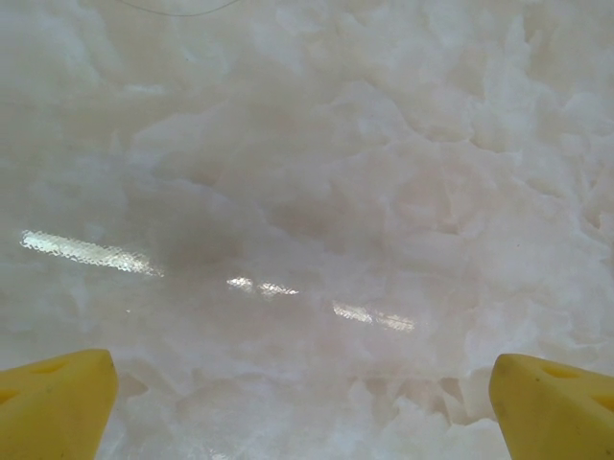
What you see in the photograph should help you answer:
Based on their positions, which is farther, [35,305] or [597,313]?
[597,313]

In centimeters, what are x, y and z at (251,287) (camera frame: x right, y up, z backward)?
(-1.9, -2.1, -14.6)

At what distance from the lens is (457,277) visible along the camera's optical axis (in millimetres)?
169

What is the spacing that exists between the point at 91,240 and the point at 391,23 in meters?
0.153

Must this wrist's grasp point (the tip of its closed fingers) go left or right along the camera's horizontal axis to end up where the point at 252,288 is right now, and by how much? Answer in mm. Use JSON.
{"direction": "left", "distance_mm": 19}

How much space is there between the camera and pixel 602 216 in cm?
19.4

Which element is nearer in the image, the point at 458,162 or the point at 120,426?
the point at 120,426

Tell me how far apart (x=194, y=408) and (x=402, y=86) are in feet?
0.515

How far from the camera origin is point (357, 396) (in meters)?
0.155

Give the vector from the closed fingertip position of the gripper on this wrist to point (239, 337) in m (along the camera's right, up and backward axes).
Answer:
(-0.024, -0.006, -0.050)

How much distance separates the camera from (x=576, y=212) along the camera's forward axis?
0.622ft

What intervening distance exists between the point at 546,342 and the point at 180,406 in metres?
0.169

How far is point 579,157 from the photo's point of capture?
19.2cm

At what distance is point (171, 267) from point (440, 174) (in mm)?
121

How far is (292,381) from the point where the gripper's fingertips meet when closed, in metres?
0.060

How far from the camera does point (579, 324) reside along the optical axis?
0.187 meters

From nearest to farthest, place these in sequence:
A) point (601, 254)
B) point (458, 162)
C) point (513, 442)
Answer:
point (513, 442), point (458, 162), point (601, 254)

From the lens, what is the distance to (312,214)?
0.153 metres

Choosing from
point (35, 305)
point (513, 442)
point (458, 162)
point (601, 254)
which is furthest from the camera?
point (601, 254)

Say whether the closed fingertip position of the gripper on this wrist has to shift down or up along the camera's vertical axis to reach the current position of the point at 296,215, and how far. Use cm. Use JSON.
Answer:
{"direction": "up", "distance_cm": 4.1}

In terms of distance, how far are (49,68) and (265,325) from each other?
121 mm

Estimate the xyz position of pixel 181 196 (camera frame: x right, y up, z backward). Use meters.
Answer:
(-0.044, 0.014, -0.140)

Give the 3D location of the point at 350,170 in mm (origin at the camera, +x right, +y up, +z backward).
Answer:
(21, 26, -158)

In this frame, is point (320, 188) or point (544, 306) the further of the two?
point (544, 306)

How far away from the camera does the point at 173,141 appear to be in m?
0.140

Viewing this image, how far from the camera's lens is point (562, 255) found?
7.32 inches

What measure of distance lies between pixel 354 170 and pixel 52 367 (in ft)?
0.401
